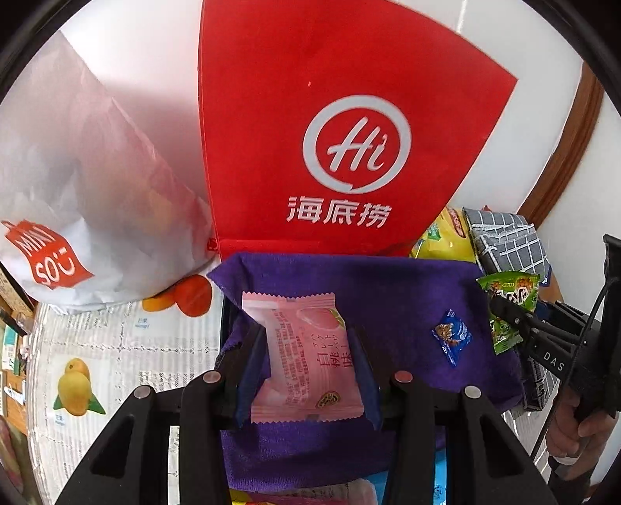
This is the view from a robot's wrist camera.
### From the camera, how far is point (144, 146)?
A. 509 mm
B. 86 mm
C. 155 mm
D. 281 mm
C

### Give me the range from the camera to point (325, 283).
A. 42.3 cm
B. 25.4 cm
B

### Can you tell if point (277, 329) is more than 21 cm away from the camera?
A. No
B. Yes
A

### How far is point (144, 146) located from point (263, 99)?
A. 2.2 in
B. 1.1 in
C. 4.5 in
C

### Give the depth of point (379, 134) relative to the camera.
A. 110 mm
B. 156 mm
B

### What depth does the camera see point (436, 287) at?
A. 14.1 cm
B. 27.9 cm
B

